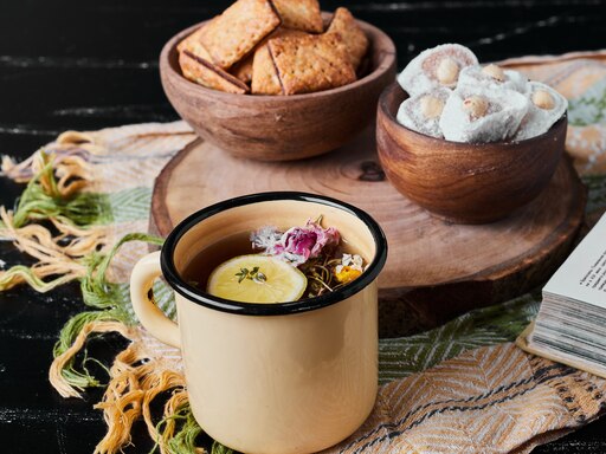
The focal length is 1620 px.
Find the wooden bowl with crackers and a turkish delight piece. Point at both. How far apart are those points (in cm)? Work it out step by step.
Wooden bowl with crackers: at (278, 76), depth ≈ 87.7 cm
Turkish delight piece: at (482, 115), depth ≈ 81.8 cm
Difference in the image plane ≈ 10.9 cm
Depth difference = 87.7 - 81.8 = 5.9 cm
Distance = √(difference in the image plane² + depth difference²) = √(10.9² + 5.9²) = 12.4 cm
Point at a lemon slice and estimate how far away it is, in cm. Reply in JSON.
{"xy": [257, 280], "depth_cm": 73.3}
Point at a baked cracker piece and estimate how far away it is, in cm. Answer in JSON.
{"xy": [240, 27], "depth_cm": 88.4}
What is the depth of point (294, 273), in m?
0.739
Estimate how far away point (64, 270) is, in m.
0.885
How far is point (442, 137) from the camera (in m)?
0.831
